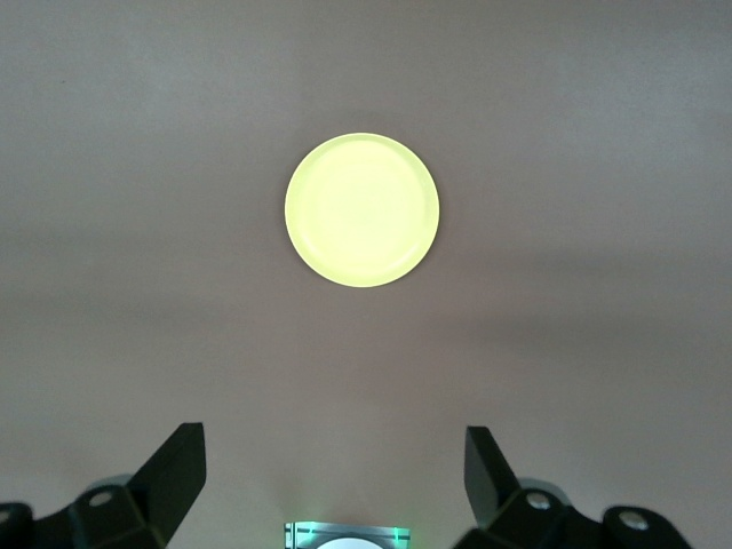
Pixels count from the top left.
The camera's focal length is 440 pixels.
Prompt: Aligning with the yellow plate at x=361, y=205. Lateral correction? Vertical correction? (in cm) No need to be exact. Positive means right and up.
Response: (+1, +10)

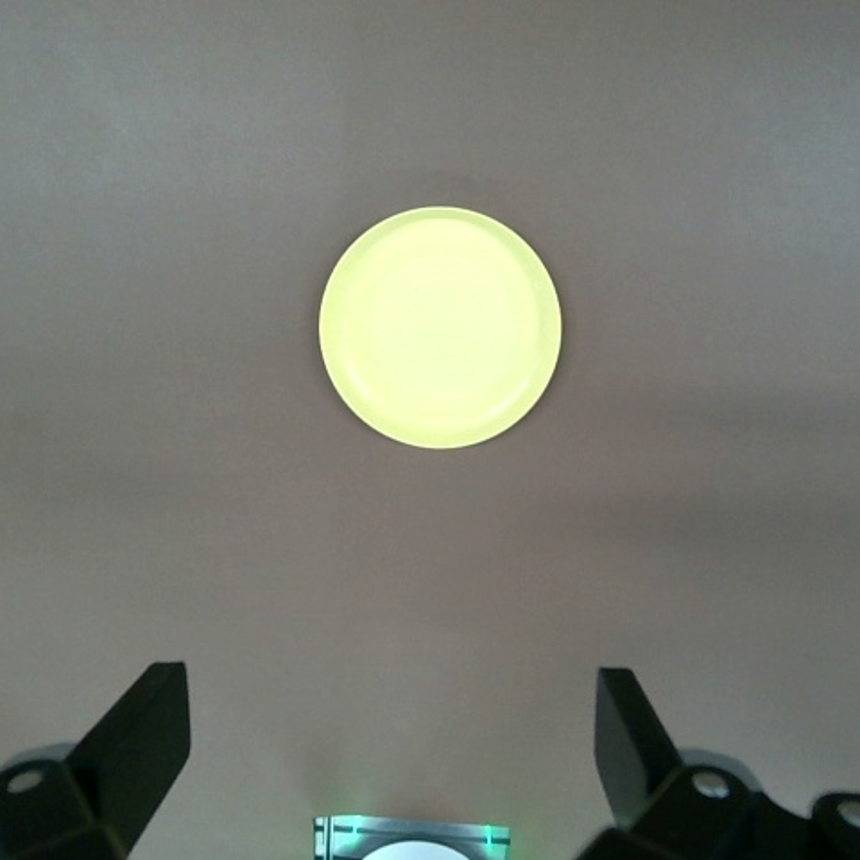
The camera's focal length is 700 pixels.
Prompt: Aligning with the yellow plate at x=438, y=303. Lateral correction? Vertical correction? (in cm) No need to be exact. Use signs: + is right and up.
Response: (+1, +12)

